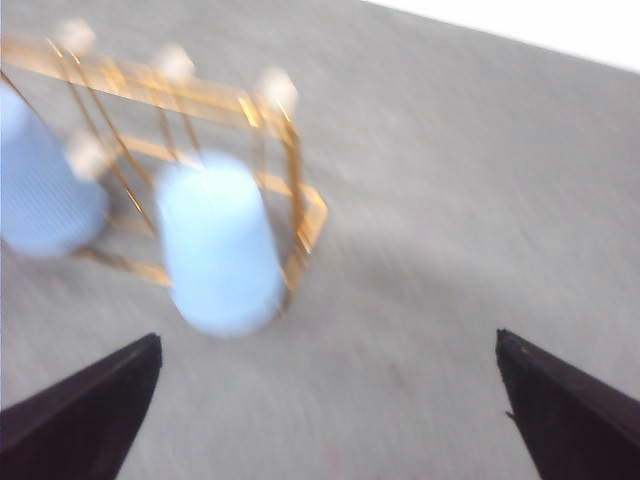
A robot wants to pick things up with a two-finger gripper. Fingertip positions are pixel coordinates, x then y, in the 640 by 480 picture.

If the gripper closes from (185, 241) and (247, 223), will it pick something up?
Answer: No

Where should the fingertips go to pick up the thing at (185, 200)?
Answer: [[152, 258], [282, 209]]

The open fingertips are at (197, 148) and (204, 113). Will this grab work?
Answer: Yes

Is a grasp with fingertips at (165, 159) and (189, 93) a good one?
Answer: Yes

